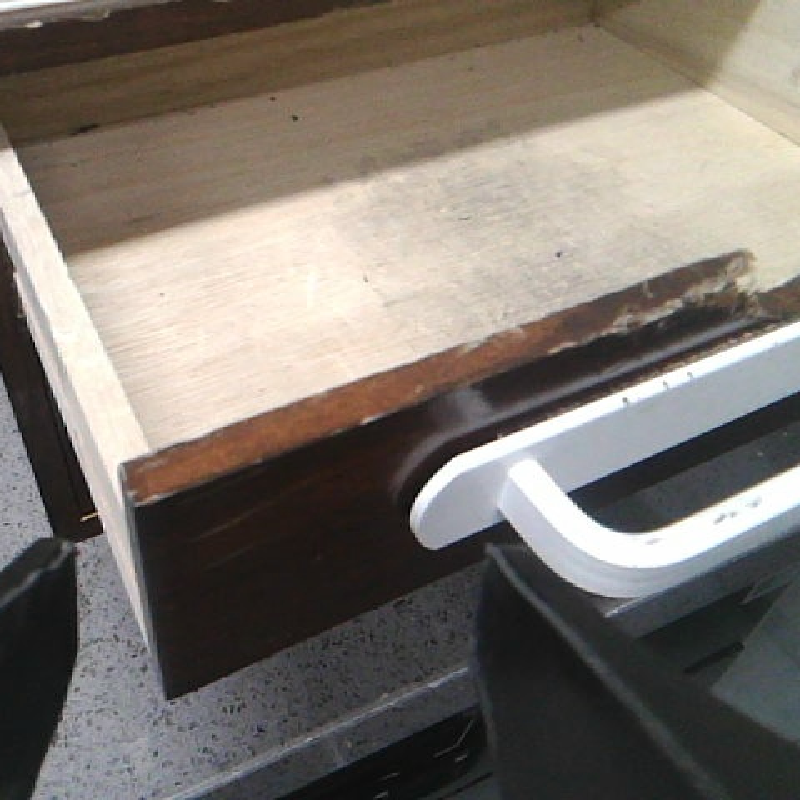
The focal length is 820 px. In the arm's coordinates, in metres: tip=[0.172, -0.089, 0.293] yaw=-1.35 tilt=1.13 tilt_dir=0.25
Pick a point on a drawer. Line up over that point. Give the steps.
Drawer: pixel (322, 249)
Spot straight below the gripper: (280, 790)
Offset right in the picture ≈ 0.013 m
Offset up in the picture ≈ 0.176 m
Picture right, in the arm's axes = (cos(yaw), sin(yaw)) = (cos(-1.35), sin(-1.35)) = (0.219, -0.976)
Picture up, in the arm's axes = (-sin(yaw), cos(yaw)) = (0.976, 0.219)
Move = offset right × picture right + offset up × picture up = 0.013 × (0.219, -0.976) + 0.176 × (0.976, 0.219) = (0.175, 0.026) m
Target = tip + move = (0.172, -0.089) + (0.175, 0.026) = (0.347, -0.063) m
Length of the move = √(0.175² + 0.026²) = 0.177 m
Lined up before moving (within 0.02 m)? 0.177 ≥ 0.02, so no
